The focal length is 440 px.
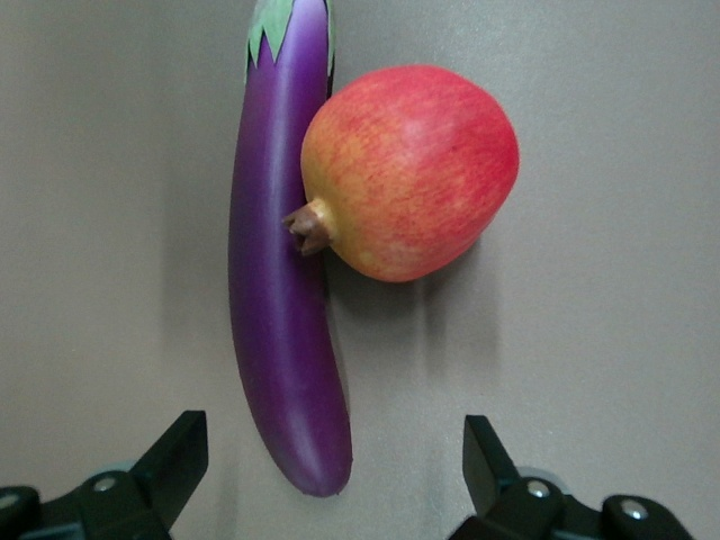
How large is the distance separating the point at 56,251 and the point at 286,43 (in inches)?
6.05

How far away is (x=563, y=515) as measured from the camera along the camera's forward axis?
0.098m

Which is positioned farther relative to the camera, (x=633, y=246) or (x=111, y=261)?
(x=111, y=261)

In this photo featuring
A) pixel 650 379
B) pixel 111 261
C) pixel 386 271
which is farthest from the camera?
pixel 111 261

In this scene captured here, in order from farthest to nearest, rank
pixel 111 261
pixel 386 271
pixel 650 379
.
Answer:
pixel 111 261 → pixel 650 379 → pixel 386 271

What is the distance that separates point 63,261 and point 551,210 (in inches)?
9.34

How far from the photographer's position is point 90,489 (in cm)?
10.1

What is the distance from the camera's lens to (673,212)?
191 millimetres

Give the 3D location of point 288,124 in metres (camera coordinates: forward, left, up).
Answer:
(0.170, 0.029, 0.059)

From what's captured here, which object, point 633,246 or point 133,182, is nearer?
point 633,246

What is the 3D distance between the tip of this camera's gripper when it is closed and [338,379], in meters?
0.028

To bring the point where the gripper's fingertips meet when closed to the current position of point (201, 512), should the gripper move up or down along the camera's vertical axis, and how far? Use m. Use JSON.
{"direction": "down", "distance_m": 0.050}

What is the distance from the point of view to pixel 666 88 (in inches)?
7.64

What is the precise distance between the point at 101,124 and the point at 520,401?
0.797 ft

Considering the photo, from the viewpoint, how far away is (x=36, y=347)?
21.5cm

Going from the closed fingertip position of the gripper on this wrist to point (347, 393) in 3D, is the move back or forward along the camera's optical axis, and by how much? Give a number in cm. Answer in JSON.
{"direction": "forward", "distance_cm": 3.7}

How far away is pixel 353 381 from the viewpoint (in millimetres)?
201

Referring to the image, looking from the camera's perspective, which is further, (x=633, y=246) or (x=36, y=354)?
(x=36, y=354)

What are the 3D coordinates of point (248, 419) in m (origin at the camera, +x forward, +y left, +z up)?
(0.204, 0.054, -0.068)

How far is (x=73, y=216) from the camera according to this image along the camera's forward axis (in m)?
0.217

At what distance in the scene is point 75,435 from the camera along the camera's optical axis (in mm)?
211

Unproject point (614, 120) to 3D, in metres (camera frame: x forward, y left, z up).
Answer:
(0.195, -0.114, 0.070)

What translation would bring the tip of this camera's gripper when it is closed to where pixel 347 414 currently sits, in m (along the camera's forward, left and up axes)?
(0.025, -0.003, 0.002)

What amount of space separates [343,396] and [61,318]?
0.148m

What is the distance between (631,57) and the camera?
0.196 meters

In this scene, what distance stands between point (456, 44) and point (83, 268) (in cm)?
21.1

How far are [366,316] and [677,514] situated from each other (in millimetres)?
157
